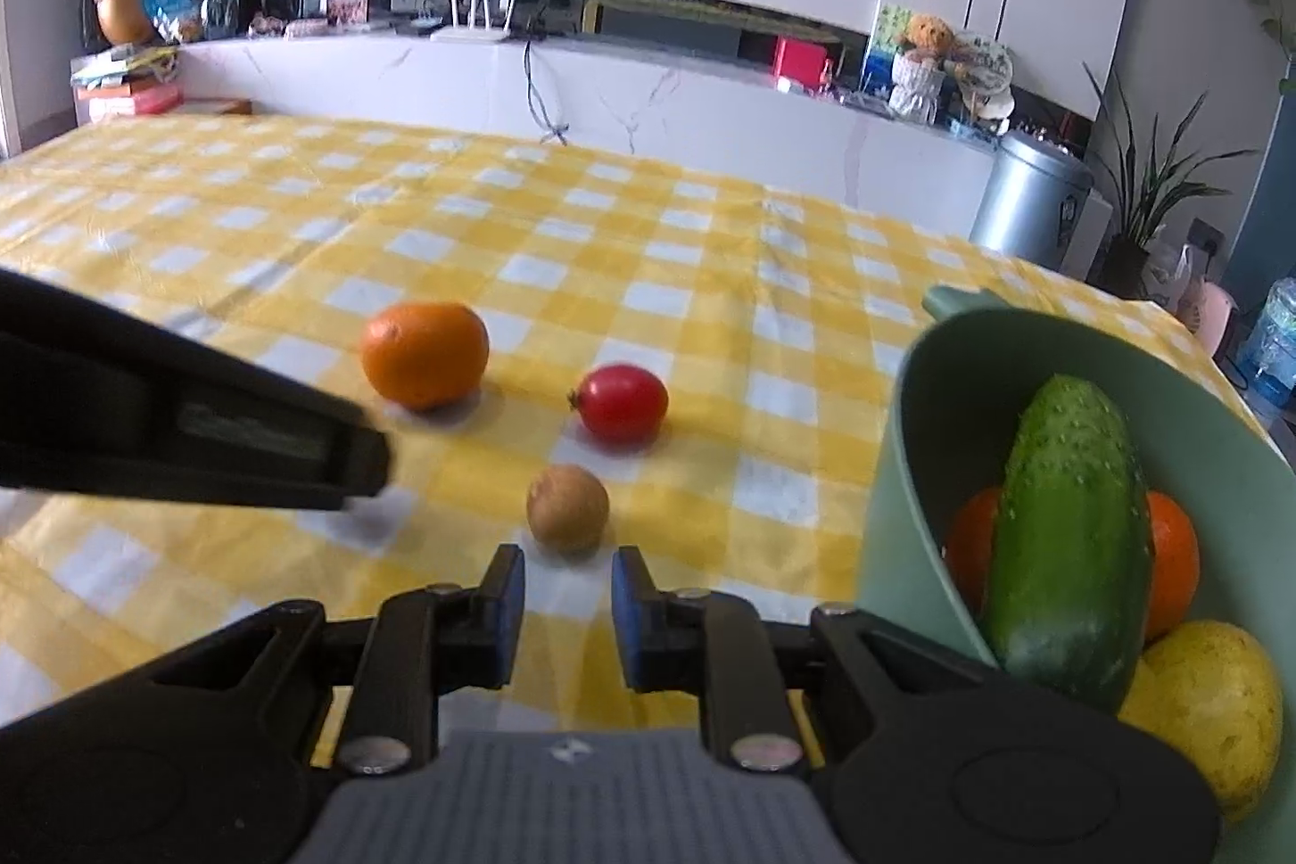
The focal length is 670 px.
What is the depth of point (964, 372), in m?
0.167
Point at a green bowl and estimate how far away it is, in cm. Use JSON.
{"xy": [966, 383], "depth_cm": 17.0}
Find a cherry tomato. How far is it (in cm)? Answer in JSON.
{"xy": [619, 403], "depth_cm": 22.4}
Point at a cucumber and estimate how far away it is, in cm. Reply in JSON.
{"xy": [1070, 576], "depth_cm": 8.3}
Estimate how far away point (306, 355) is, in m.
0.254
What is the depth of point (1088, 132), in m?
1.402
